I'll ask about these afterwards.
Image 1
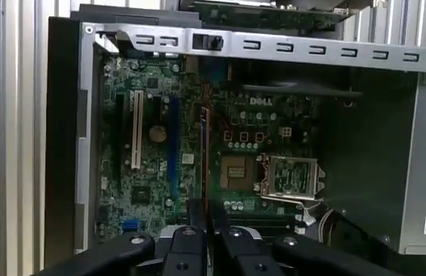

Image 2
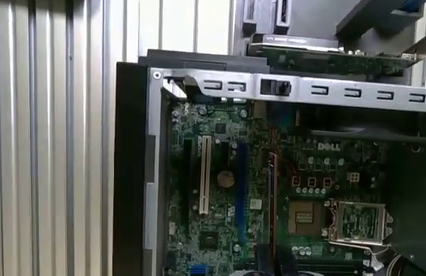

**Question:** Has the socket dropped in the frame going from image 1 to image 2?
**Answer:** yes

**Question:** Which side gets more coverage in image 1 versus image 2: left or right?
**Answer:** right

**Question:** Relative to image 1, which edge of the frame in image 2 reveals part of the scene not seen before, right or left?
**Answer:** left

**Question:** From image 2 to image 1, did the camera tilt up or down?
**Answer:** down

